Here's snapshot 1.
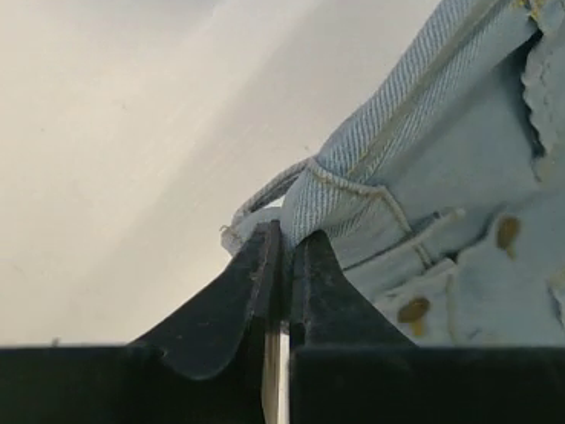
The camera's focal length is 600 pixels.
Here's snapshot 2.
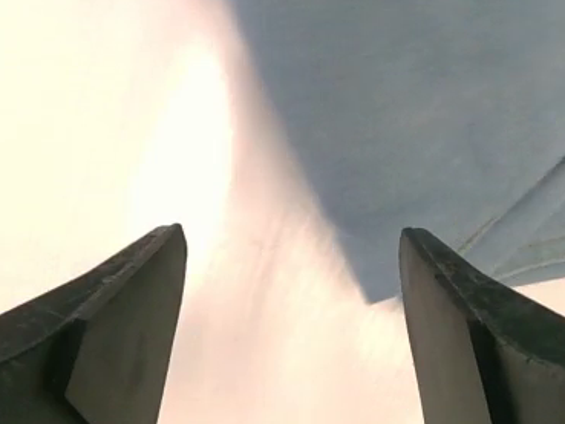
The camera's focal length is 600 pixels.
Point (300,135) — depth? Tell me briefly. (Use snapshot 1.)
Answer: 0.359 m from the camera.
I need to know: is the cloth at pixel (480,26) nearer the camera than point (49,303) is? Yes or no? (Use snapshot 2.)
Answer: No.
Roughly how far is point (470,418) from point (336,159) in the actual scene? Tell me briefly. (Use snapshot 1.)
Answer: Best guess: 0.103 m.
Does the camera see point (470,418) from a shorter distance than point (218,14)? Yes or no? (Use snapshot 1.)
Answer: Yes.
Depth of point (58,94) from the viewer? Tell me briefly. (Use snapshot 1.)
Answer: Point (58,94) sits about 0.391 m away.
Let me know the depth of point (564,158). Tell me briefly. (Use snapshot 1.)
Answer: Roughly 0.313 m from the viewpoint.
